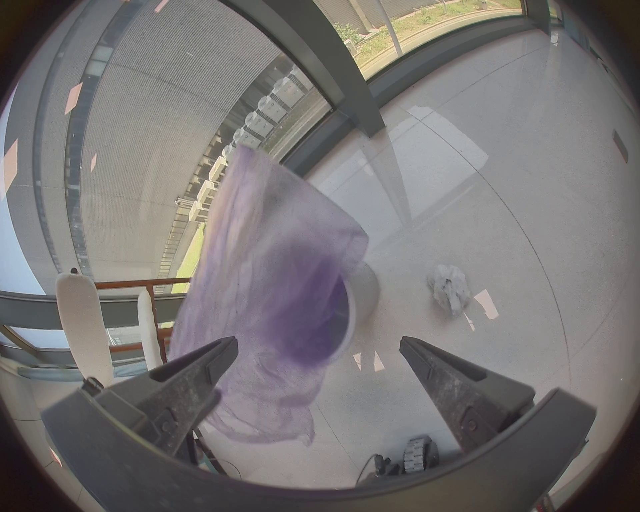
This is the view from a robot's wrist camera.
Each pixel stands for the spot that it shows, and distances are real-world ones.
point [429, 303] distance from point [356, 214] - 30.4 cm
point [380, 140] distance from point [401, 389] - 71.6 cm
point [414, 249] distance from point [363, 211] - 17.2 cm
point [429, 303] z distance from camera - 36.7 cm
